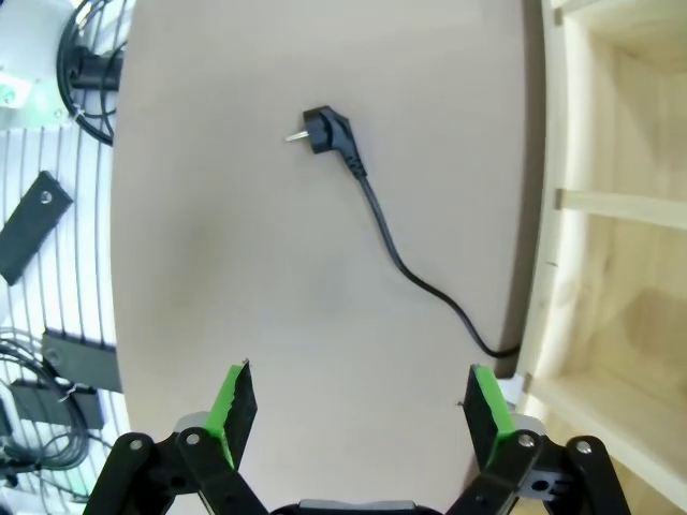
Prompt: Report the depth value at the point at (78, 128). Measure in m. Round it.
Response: about 0.38 metres

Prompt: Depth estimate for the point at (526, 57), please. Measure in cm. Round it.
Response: about 35 centimetres

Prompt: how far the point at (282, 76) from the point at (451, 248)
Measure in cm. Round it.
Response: about 22 centimetres

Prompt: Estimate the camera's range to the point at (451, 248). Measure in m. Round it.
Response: about 0.37 metres

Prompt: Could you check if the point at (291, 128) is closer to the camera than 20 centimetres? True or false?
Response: false

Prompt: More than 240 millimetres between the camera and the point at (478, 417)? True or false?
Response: false

